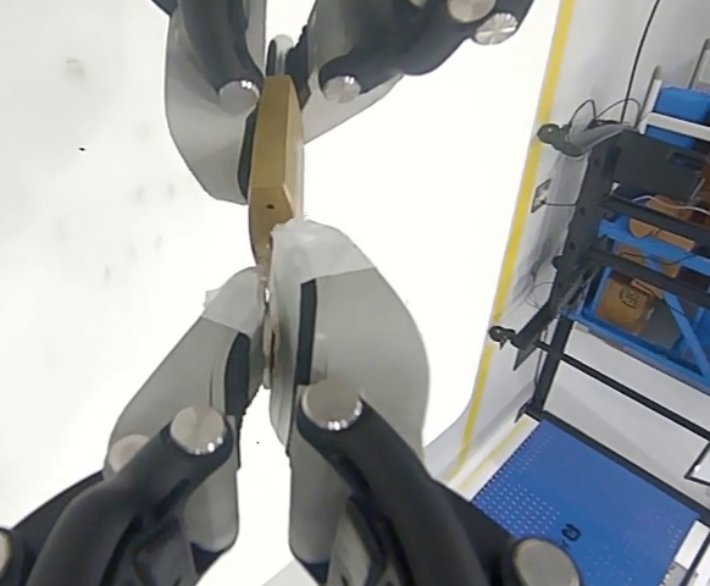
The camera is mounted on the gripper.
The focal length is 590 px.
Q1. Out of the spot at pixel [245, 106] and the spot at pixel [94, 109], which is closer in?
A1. the spot at pixel [245, 106]

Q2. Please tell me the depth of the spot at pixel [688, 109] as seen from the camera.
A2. 314.7 cm

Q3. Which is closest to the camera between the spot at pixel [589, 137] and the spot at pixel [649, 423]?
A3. the spot at pixel [589, 137]

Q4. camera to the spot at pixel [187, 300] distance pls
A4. 31.2 cm

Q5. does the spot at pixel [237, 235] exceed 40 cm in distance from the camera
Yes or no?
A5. no

